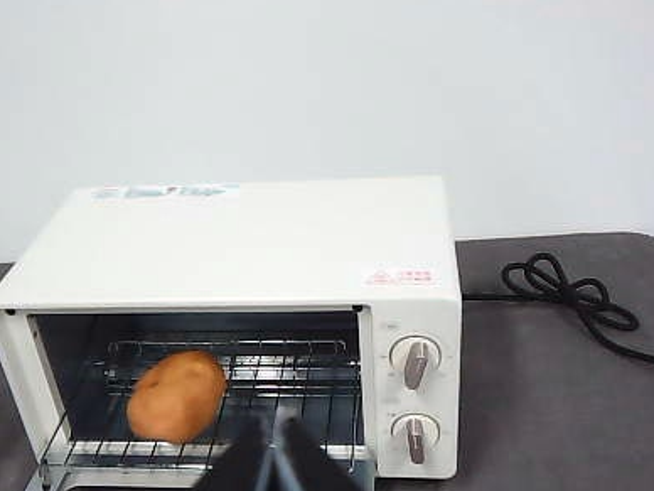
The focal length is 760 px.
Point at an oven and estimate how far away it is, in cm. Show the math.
Location: (251, 238)
Edge pixels: (8, 385), (461, 371)
Span in the image = √((461 - 8)² + (385 - 371)²) = 453 px
True span ≈ 36.3 cm
Distance = focal length · true span / span in the image = 760 · 36.3 / 453 = 60.9 cm
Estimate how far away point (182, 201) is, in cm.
70.8
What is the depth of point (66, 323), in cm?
65.8
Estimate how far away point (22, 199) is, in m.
1.010
